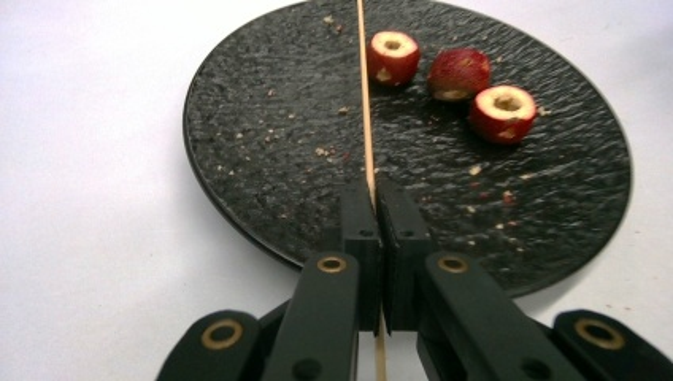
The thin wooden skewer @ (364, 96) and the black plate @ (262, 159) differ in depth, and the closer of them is the black plate.
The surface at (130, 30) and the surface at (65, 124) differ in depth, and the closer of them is the surface at (65, 124).
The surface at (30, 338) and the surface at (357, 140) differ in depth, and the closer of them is the surface at (30, 338).
